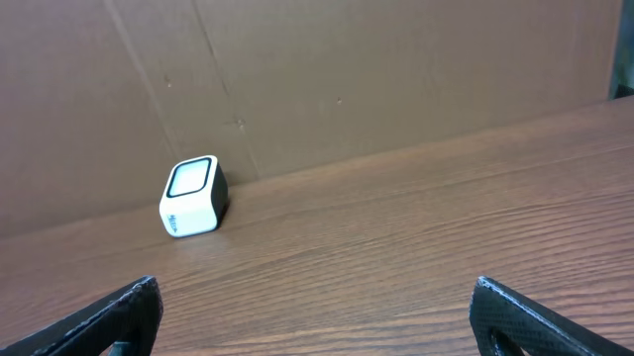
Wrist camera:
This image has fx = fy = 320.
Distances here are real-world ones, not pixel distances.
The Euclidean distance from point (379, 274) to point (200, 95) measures 0.46 meters.
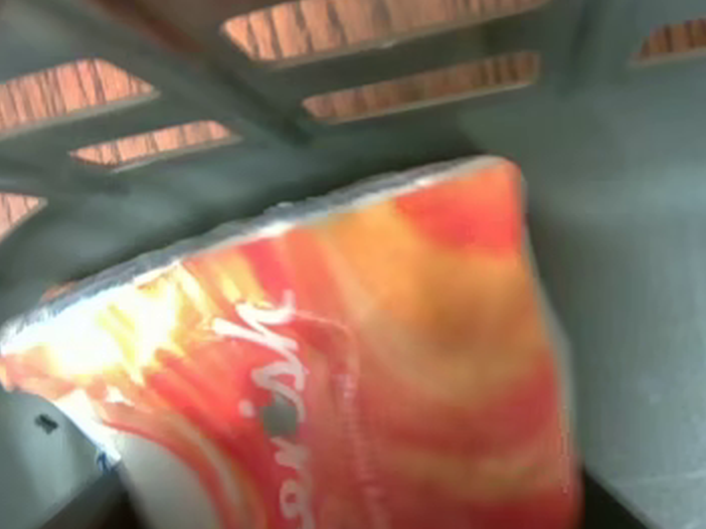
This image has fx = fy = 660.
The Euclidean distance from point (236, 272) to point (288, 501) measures 0.03 meters.
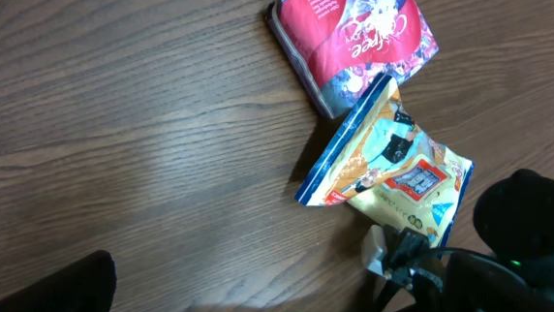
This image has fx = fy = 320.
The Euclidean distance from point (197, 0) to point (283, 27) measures 0.08 meters.
